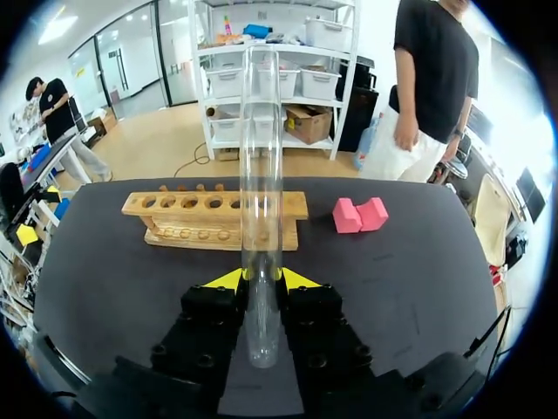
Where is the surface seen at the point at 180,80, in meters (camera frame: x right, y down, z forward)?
(-1.598, -2.234, 2.534)

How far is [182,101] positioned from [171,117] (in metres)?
0.667

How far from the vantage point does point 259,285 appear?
9.0 centimetres

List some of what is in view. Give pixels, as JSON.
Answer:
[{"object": "single clear test tube", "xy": [262, 175]}]

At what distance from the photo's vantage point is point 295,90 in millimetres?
1254

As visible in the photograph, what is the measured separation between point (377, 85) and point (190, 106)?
2830 millimetres

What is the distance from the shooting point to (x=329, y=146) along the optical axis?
1564 mm

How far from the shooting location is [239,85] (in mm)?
1128

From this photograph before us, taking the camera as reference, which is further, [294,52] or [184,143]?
[184,143]

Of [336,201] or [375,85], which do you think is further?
[375,85]

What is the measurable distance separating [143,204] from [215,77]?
1236 millimetres

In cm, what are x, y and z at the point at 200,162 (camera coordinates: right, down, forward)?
(-64.0, -38.3, 163.9)

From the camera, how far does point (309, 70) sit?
3.342ft

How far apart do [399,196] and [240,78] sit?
49.27 inches

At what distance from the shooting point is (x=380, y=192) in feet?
1.115

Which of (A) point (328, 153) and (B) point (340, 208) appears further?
(A) point (328, 153)

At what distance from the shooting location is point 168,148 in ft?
6.035

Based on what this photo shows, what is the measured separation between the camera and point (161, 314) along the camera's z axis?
184 millimetres
